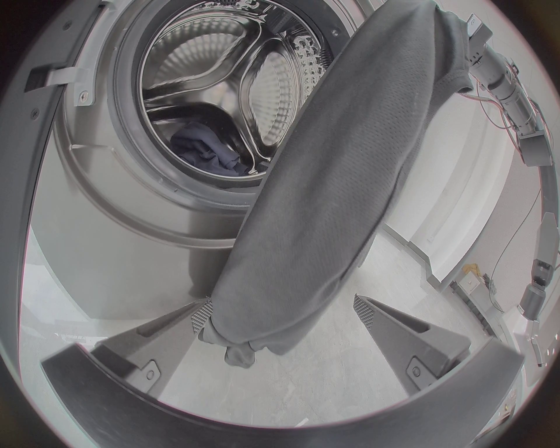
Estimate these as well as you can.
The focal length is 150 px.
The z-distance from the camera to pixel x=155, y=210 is 14.9 cm.
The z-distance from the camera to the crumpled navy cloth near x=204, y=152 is 25.9 cm.
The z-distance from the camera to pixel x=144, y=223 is 14.6 cm.
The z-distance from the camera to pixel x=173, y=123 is 29.1 cm.
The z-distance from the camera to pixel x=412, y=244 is 181.3 cm.
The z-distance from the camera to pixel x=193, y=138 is 24.4 cm.
